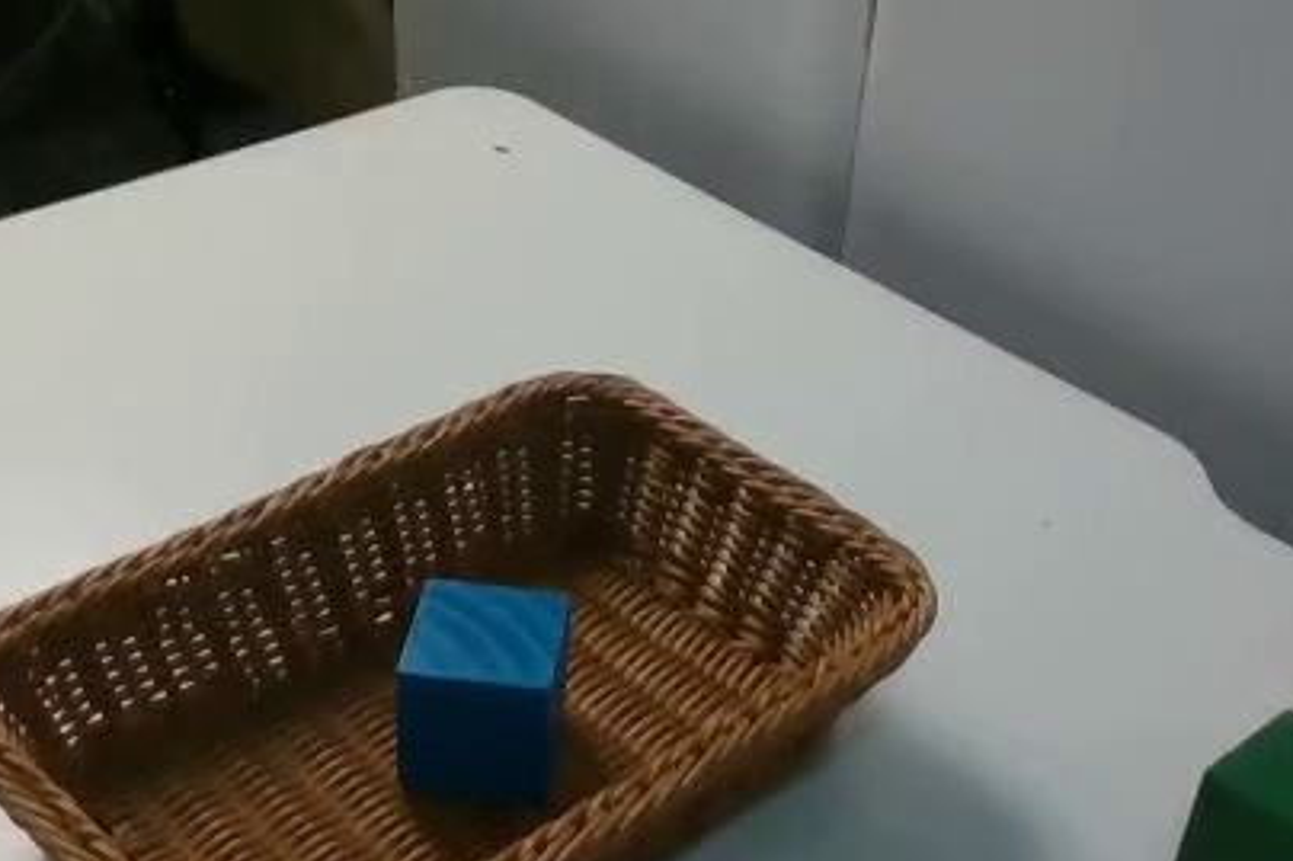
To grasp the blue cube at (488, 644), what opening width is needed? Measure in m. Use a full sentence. Measured across, the blue cube at (488, 644) comes to 0.051 meters.
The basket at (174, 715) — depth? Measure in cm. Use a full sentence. The basket at (174, 715) is at a depth of 67.0 centimeters.
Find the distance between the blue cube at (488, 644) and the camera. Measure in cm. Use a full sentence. The distance between the lens and the blue cube at (488, 644) is 62.4 centimeters.
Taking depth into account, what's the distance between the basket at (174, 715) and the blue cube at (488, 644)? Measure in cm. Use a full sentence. The actual distance between the basket at (174, 715) and the blue cube at (488, 644) is close to 12.1 centimeters.
